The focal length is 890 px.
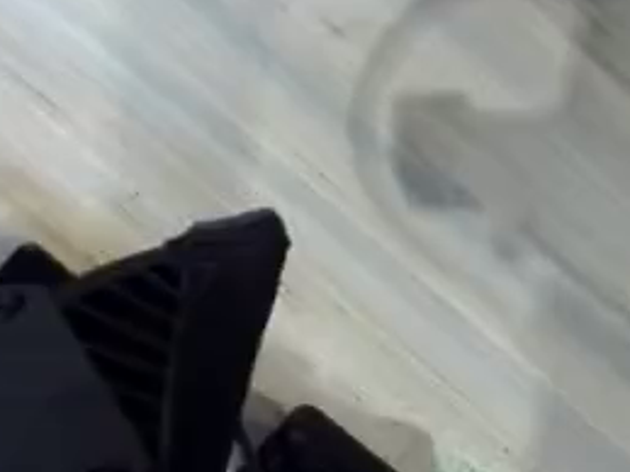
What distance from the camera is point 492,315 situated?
0.47m

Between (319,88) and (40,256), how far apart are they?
179 millimetres

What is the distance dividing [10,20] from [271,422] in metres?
0.25

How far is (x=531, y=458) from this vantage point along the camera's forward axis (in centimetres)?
49.7

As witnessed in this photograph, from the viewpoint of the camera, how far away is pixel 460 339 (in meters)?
0.48

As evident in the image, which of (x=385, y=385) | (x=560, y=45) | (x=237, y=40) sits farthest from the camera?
(x=385, y=385)

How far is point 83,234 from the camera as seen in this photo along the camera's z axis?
508 millimetres

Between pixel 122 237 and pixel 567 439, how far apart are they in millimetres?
266

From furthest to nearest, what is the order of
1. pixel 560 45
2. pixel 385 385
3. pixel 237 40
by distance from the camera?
pixel 385 385
pixel 237 40
pixel 560 45

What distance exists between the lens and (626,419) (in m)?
0.48

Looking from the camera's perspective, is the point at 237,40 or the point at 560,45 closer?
the point at 560,45

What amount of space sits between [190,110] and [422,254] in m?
0.14

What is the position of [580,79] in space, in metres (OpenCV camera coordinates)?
(0.130, -0.077, 0.422)

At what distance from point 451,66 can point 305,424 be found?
214mm

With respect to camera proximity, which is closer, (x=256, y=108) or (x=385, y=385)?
(x=256, y=108)

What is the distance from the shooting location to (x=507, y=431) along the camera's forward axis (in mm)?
495

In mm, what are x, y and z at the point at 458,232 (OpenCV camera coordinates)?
(75, -2, 462)

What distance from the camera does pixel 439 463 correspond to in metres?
0.51

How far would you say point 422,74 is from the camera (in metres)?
0.44

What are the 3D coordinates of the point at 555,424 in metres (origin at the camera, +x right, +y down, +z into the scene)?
(0.133, 0.105, 0.487)

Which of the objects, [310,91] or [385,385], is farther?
[385,385]

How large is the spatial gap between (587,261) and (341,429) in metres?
0.17

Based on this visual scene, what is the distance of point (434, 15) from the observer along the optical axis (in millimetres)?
428
